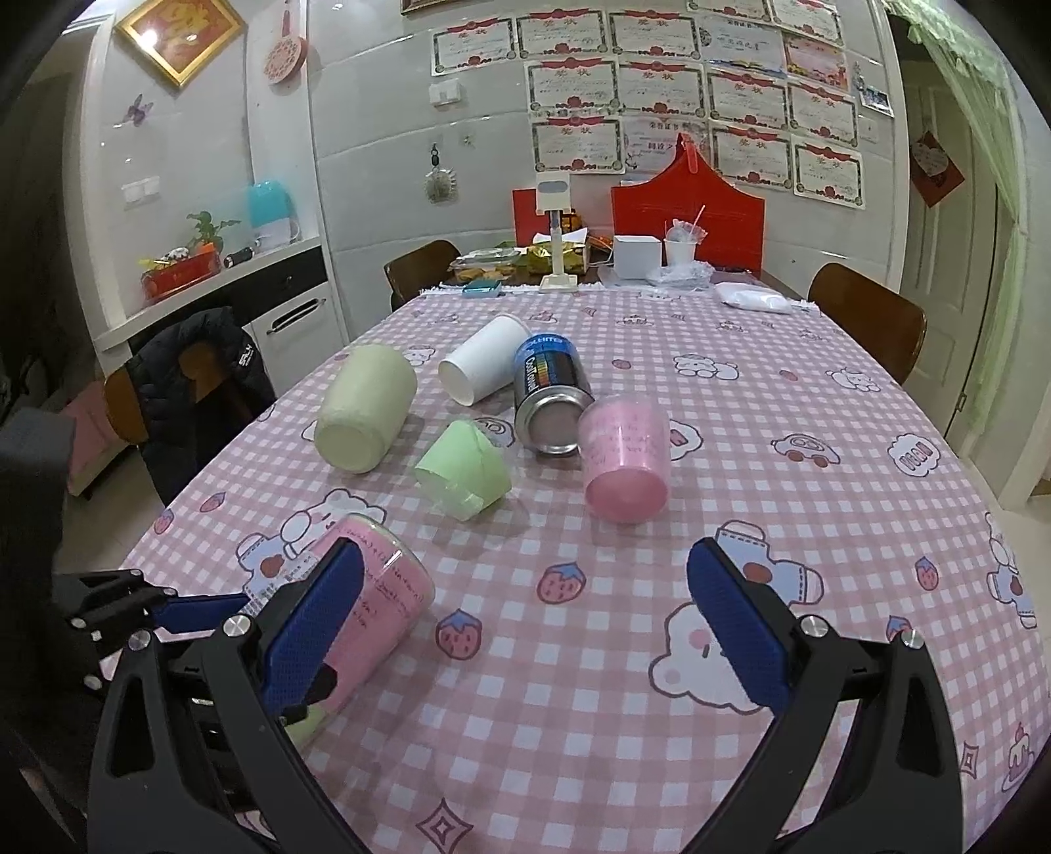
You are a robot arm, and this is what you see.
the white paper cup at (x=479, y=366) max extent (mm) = 104
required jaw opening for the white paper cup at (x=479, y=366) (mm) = 59
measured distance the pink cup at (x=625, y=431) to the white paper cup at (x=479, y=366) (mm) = 178
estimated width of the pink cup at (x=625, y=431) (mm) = 57
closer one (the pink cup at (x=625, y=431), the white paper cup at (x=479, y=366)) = pink cup
